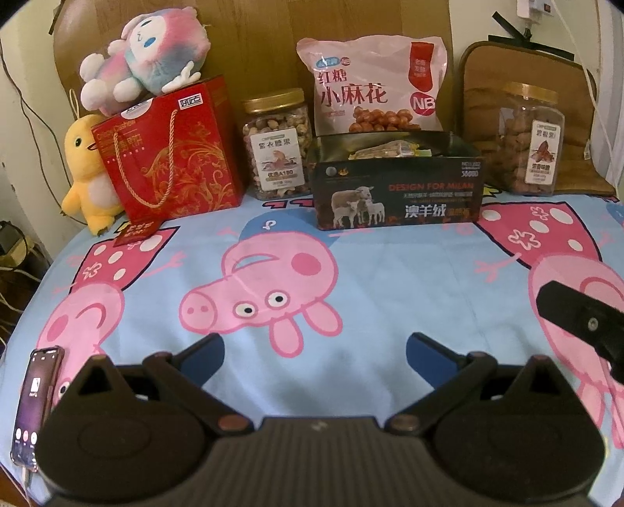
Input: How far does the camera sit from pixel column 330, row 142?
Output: Around 38.3 cm.
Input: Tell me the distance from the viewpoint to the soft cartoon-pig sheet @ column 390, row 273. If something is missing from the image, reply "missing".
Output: It's 27.0 cm away.
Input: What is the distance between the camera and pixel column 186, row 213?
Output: I'd say 42.1 cm.
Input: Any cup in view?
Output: No
